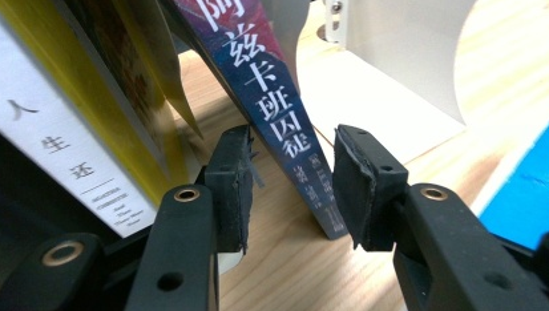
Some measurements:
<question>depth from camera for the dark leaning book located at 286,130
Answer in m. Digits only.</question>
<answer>0.089</answer>
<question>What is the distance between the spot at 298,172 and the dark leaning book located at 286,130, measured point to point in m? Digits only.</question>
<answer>0.021</answer>
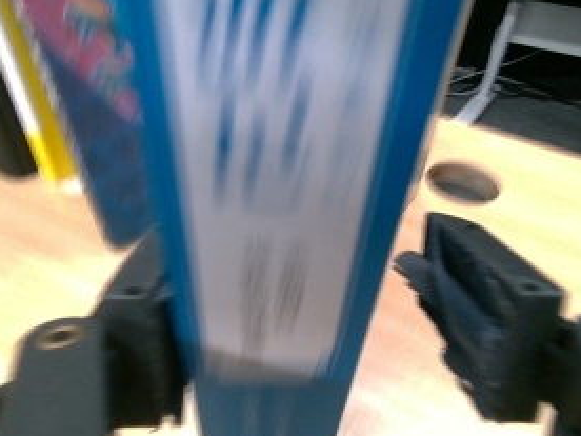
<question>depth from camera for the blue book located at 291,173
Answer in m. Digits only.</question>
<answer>0.062</answer>
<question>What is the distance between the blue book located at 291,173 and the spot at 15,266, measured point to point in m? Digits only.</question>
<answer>0.236</answer>
